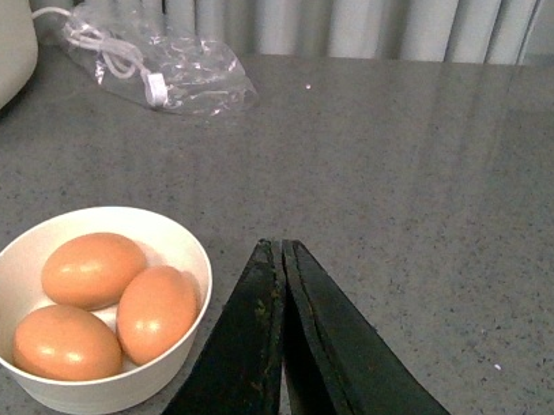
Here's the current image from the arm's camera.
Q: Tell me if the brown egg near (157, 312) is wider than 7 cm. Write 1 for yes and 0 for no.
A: 0
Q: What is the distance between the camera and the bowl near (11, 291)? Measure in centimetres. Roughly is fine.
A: 29 cm
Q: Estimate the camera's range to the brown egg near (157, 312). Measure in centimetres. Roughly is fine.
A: 27 cm
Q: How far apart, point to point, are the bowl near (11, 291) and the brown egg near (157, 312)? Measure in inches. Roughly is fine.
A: 3 in
